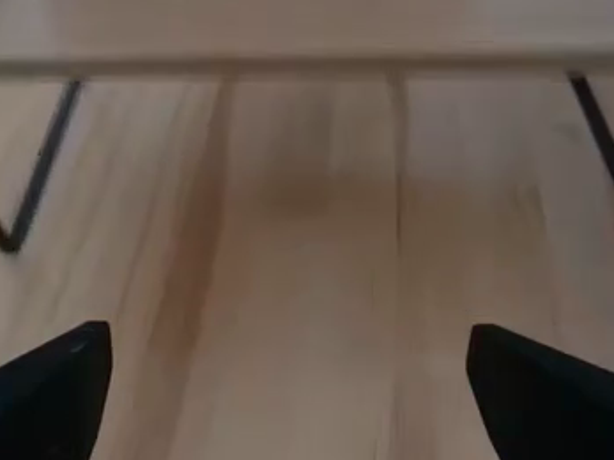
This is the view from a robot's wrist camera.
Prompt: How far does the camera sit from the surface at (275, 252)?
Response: 14.1 in

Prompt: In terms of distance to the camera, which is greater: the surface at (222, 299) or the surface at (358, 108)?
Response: The surface at (358, 108)

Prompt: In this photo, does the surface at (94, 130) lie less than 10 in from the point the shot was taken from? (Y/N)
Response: N

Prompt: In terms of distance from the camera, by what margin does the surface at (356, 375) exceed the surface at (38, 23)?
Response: 1.9 in

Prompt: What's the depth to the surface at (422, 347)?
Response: 12.6 in

